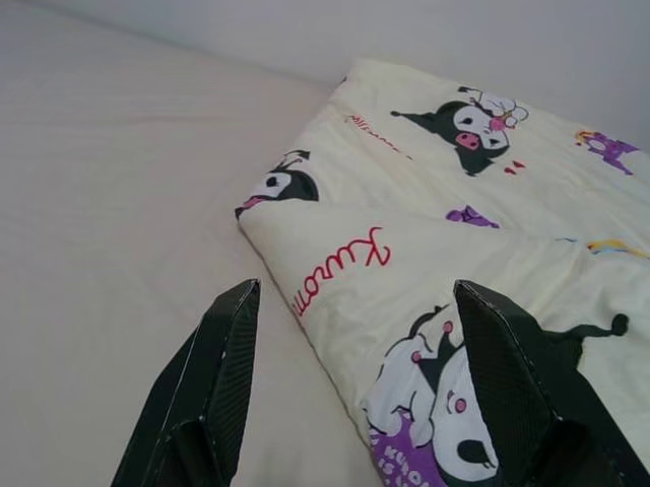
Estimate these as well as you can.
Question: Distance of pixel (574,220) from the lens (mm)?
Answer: 601 millimeters from the camera.

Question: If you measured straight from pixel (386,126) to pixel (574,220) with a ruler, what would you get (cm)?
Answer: Best guess: 33.4 centimeters.

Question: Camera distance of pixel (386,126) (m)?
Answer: Its depth is about 0.733 meters.

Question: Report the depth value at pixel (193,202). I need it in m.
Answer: 0.589 meters, roughly.

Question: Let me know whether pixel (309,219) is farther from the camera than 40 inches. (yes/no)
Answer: no

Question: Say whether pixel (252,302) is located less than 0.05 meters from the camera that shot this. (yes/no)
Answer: no

